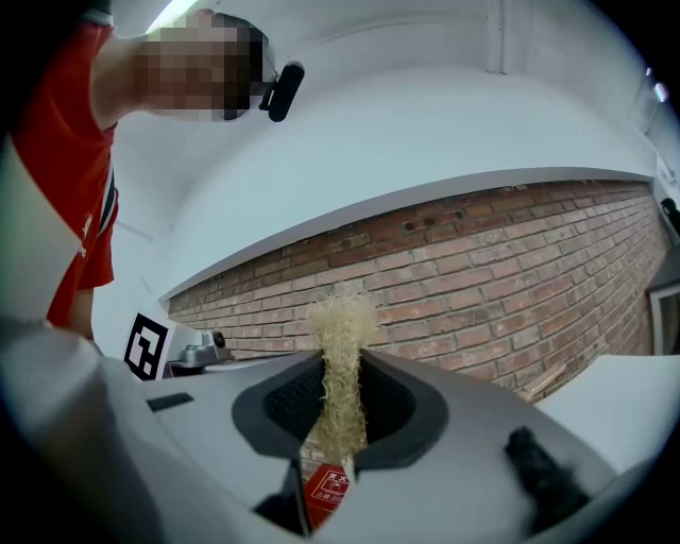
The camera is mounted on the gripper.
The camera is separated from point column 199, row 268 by 785 mm.
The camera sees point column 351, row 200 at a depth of 499 mm.
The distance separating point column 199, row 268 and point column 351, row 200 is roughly 968 mm.
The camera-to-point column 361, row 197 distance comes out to 488 mm.
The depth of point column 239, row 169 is 986 mm.
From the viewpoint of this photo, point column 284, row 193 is 645 mm away.
